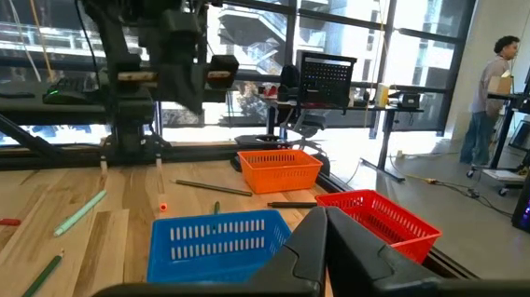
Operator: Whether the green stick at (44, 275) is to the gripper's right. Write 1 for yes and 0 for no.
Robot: 0
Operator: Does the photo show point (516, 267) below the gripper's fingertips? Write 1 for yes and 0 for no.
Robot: 1
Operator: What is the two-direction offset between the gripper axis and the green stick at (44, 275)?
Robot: left: 28.4 centimetres; down: 16.5 centimetres
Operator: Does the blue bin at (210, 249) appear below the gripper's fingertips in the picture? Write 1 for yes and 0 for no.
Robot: 1
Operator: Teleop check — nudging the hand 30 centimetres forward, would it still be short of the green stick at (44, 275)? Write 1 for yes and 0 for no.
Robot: 0
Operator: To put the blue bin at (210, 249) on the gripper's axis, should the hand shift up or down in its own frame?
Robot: down
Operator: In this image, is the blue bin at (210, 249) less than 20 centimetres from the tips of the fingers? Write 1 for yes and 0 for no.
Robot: 0
